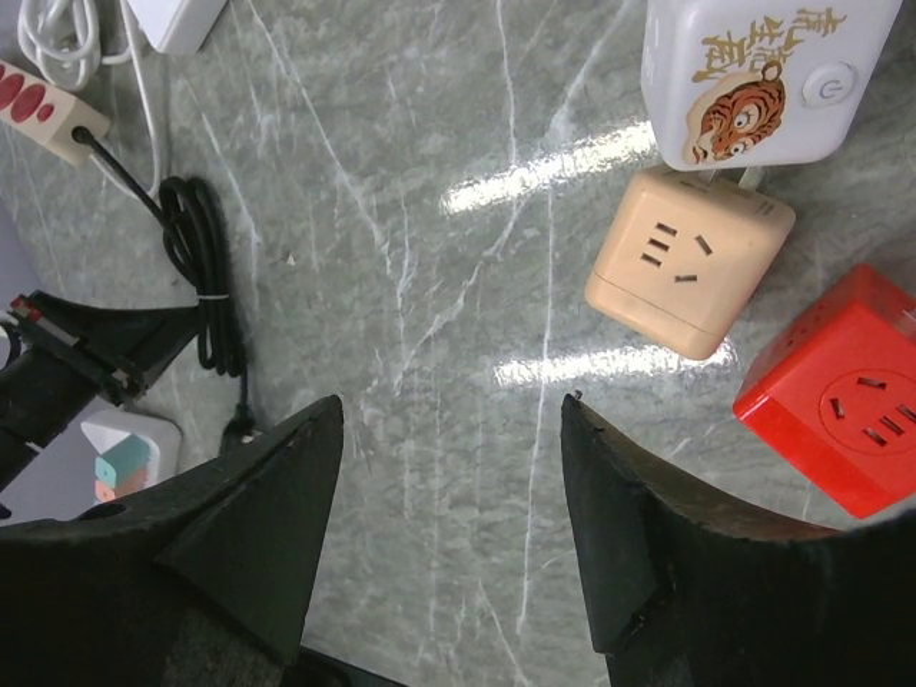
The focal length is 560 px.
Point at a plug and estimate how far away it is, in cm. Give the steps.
Pixel: (692, 244)
Edges: (644, 333), (725, 179)
Size in the image = √((725 − 644)² + (333 − 179)²) = 174 px
Physical size ≈ 6.5 cm
Depth = focal length × physical size / size in the image = 560 × 6.5 / 174 = 20.9 cm
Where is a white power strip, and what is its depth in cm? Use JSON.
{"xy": [176, 27], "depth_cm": 35.9}
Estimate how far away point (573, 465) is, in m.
0.128
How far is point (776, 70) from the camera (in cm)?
16.0
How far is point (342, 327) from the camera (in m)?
0.409
